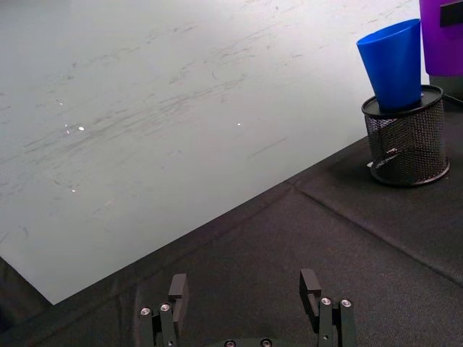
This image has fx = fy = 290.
the tall blue cup depth: 294 mm
real length of the tall blue cup: 95 mm
